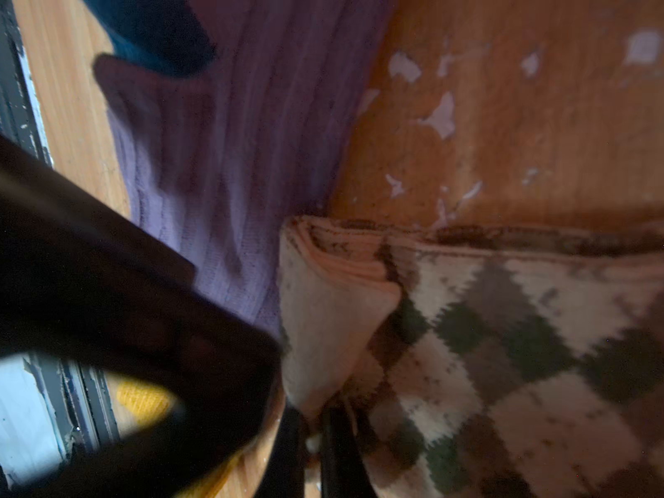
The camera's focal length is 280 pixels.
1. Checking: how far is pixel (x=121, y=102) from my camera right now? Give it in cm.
8.4cm
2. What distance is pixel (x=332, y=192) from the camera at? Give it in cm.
8.0cm
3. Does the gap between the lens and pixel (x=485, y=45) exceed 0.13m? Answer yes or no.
no
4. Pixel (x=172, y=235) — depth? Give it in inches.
4.2in
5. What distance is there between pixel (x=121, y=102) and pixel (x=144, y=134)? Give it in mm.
10mm
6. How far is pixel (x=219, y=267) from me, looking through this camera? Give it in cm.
10.0cm
